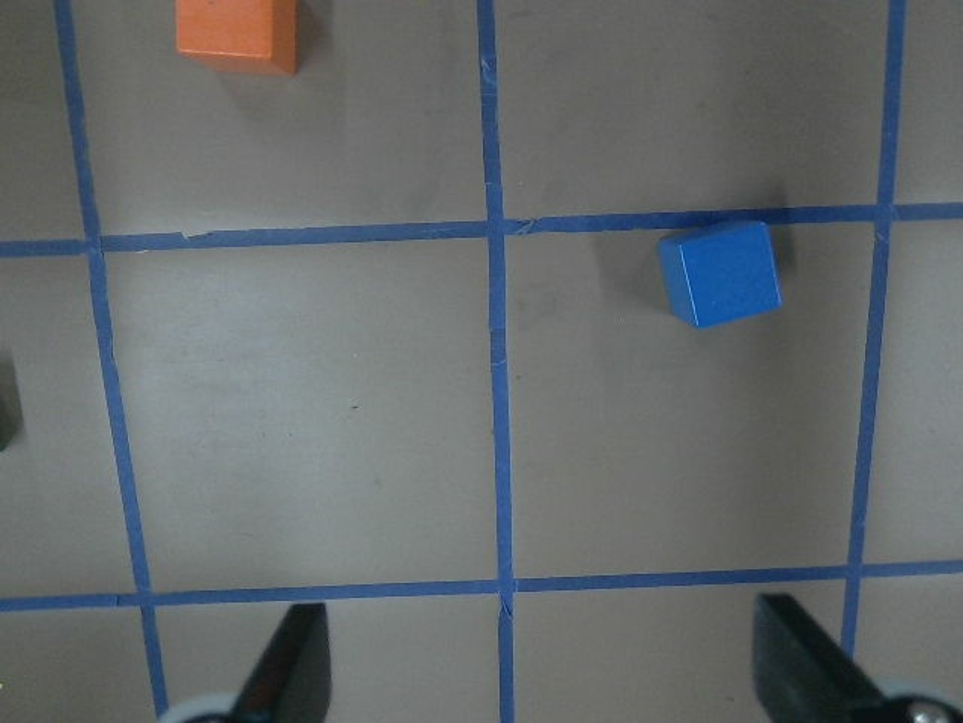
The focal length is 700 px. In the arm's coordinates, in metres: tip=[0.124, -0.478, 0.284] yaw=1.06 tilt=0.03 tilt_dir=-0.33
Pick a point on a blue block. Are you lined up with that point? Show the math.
Blue block: at (719, 277)
Where the gripper would land: (501, 387)
Offset right in the picture ≈ 0.119 m
Offset up in the picture ≈ 0.068 m
Picture right, in the arm's axes = (cos(yaw), sin(yaw)) = (cos(1.06), sin(1.06)) = (0.489, 0.872)
Picture up, in the arm's axes = (-sin(yaw), cos(yaw)) = (-0.872, 0.489)
Move = offset right × picture right + offset up × picture up = 0.119 × (0.489, 0.872) + 0.068 × (-0.872, 0.489) = (-0.001, 0.137) m
Goal = tip + move = (0.124, -0.478) + (-0.001, 0.137) = (0.123, -0.341) m
Distance to move = √((-0.001)² + 0.137²) = 0.137 m
Lined up (within 0.02 m)? 0.137 ≥ 0.02, so no
